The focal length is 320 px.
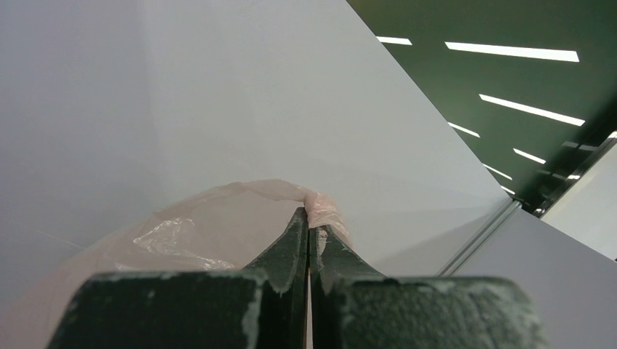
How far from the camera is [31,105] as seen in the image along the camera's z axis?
0.498m

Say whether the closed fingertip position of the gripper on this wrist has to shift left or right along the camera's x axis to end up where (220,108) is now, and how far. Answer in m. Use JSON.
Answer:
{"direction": "left", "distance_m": 0.174}

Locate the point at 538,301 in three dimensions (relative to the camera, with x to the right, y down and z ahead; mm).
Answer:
(575, 321, 793)

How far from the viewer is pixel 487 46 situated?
247.4cm

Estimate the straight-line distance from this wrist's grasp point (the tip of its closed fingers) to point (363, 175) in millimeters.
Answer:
619

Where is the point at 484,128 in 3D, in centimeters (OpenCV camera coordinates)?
(179.5, -49.6, 328.7)

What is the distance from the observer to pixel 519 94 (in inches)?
105.27

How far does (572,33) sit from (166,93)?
2567 millimetres

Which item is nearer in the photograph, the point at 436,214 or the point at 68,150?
the point at 68,150

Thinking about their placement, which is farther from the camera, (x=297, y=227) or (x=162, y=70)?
(x=162, y=70)

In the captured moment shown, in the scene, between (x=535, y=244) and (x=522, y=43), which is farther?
(x=522, y=43)

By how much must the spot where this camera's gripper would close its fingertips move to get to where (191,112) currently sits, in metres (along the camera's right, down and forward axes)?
(-0.222, -0.135, 0.428)

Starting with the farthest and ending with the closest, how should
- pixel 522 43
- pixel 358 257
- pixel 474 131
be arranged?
pixel 474 131, pixel 522 43, pixel 358 257

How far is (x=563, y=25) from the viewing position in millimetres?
2029

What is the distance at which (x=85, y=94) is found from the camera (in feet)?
1.689

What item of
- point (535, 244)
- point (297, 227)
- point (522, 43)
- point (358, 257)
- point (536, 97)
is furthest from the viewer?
point (536, 97)

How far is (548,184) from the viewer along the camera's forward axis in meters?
3.357

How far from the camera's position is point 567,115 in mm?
2544

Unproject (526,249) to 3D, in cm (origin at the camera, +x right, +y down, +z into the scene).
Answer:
(60.8, 21.0, 89.0)

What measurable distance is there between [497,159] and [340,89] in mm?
3577

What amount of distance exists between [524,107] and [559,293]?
97.55 inches

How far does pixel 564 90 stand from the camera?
2.382 m

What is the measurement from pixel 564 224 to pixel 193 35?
2260 mm

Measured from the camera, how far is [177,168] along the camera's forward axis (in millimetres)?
612

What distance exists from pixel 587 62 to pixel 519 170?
1632 millimetres

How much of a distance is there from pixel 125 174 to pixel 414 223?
27.96 inches

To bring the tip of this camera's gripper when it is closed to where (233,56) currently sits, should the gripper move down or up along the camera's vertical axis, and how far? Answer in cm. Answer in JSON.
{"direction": "up", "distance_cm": 23.1}
